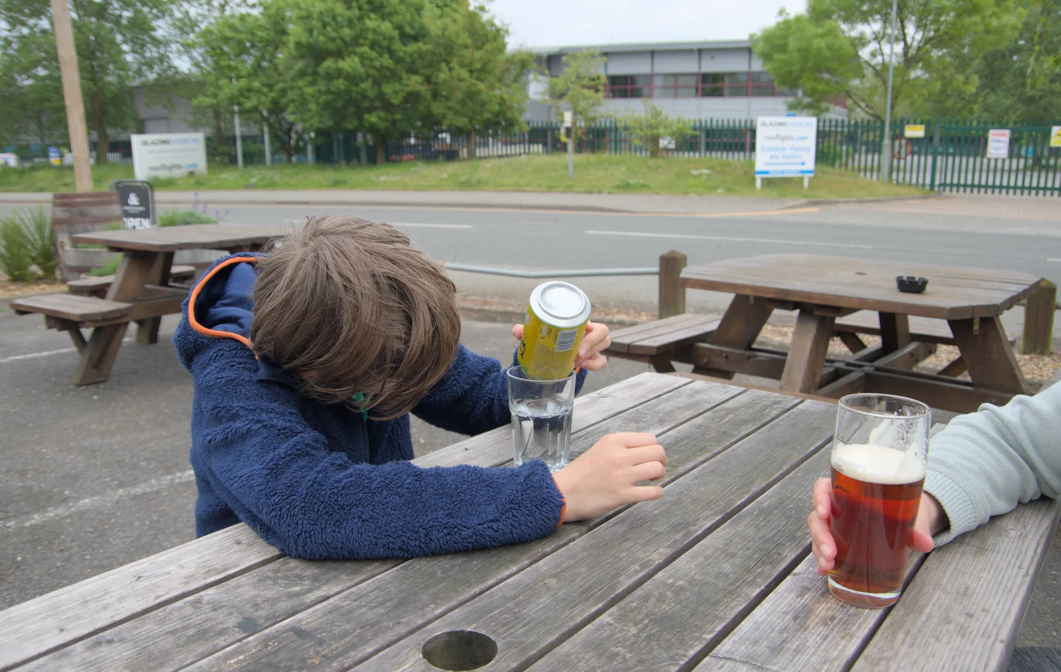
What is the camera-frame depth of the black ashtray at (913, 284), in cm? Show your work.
Edges: (896, 281), (927, 284)
Actual size across the view ≈ 13.4 cm
Size in pixels = √((927 - 896)² + (284 - 281)²) = 31 px
Focal length ≈ 820 px
Distance = focal length × actual size / size in pixels = 820 × 13.4 / 31 = 354.5 cm
